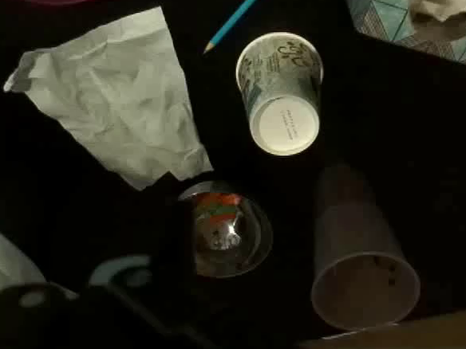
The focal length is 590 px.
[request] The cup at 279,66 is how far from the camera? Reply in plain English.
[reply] I'd say 531 millimetres.
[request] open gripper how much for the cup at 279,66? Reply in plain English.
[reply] Close to 70 millimetres.
